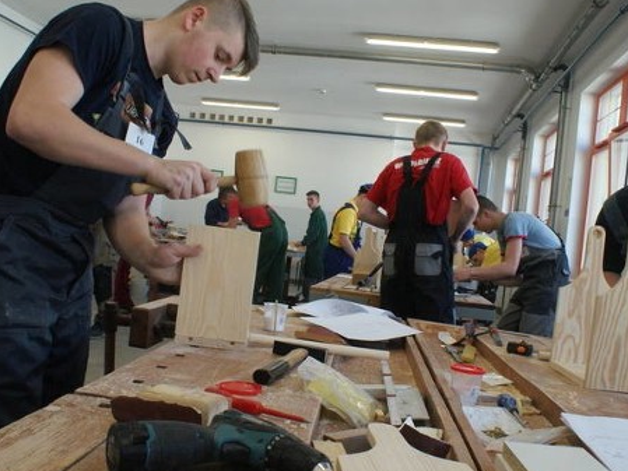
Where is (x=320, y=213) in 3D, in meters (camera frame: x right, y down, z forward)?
(0.09, -0.31, 8.80)

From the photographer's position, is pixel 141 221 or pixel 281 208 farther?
pixel 281 208

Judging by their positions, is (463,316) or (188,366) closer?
(188,366)

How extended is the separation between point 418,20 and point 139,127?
6.01 meters

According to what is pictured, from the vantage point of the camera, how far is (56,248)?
125 centimetres

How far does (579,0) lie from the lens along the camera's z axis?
5.99 m

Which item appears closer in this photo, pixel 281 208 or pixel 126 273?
pixel 126 273

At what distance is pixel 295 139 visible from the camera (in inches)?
504

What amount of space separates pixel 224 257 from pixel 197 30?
52cm

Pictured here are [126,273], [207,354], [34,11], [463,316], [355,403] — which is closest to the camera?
[355,403]

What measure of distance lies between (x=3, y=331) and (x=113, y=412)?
429 millimetres

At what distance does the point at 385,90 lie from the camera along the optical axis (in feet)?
32.4

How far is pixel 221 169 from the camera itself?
42.3 ft

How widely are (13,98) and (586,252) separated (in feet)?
4.76

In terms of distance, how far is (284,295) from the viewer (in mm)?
8743

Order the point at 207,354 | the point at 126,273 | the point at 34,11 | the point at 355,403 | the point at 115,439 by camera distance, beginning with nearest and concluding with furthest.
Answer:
the point at 115,439 < the point at 355,403 < the point at 207,354 < the point at 126,273 < the point at 34,11

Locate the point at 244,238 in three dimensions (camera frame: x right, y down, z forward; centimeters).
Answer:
(-17, 1, 149)

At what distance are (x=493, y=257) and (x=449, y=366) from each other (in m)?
4.01

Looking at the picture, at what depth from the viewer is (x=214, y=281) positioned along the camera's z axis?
1.51 metres

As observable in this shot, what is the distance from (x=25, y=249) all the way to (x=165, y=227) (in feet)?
31.5

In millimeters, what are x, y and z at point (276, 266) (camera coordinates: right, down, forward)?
(-432, 351, 7116)

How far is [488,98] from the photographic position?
386 inches

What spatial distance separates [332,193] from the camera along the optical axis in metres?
12.7
